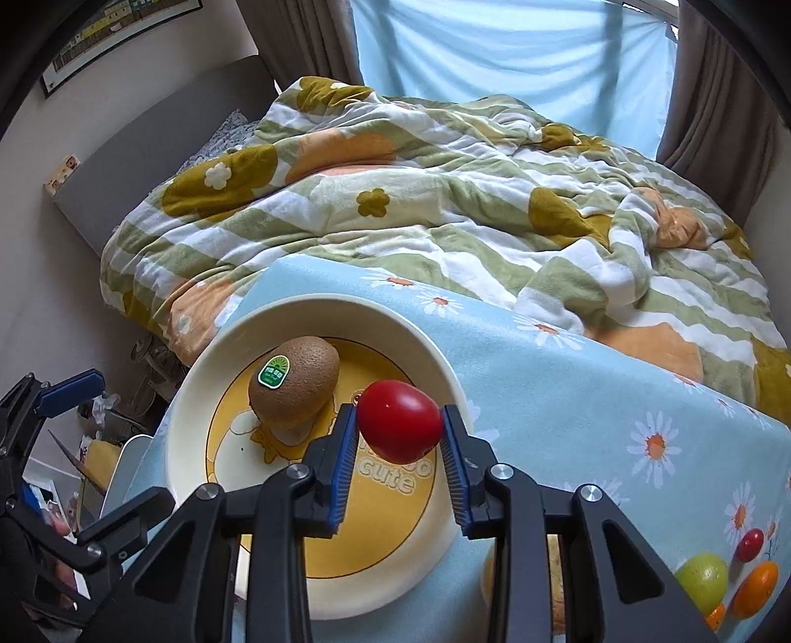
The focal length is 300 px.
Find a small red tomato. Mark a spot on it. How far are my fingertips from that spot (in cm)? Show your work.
Where the fingertips would meet: at (398, 422), depth ≈ 12.9 cm
Small red tomato: at (399, 420), depth ≈ 10.5 cm
Forward = object depth - fingertip depth = 10.5 - 12.9 = -2.4 cm
Right of the fingertips ≈ 0.0 cm
Down from the fingertips ≈ -0.8 cm
Straight-line distance = sqrt(forward^2 + right^2 + down^2) = sqrt((-2.4)^2 + 0.0^2 + (-0.8)^2) = 2.5 cm
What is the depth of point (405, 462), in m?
0.11
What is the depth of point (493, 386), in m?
0.19
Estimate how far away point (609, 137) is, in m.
0.80
